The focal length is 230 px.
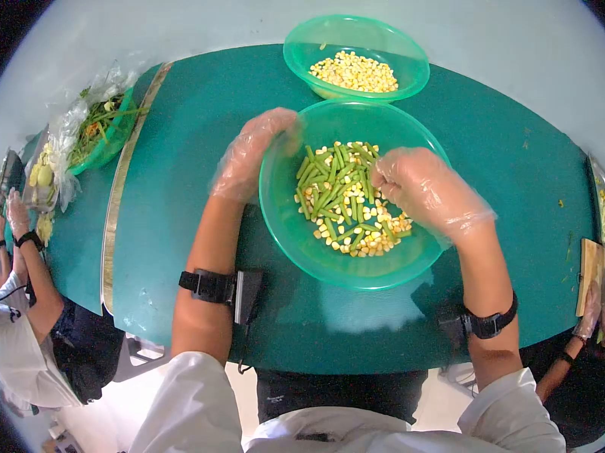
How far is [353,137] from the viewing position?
0.33 m

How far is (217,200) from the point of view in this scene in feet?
0.86

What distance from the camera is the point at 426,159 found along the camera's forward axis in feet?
0.67

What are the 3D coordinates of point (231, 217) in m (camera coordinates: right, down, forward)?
(-0.085, -0.011, 0.268)

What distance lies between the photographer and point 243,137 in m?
0.24

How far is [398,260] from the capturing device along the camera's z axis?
29.8 centimetres

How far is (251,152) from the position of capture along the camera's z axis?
0.24 m

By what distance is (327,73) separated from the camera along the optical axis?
13.72 inches

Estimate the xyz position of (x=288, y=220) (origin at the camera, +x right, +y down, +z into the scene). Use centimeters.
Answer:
(-1.9, -0.9, 30.9)

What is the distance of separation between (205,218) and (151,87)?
422 millimetres

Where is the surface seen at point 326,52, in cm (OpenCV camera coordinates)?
(3.9, -34.2, 35.9)

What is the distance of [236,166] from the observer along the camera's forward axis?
0.828 feet

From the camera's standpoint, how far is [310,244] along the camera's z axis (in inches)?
11.97
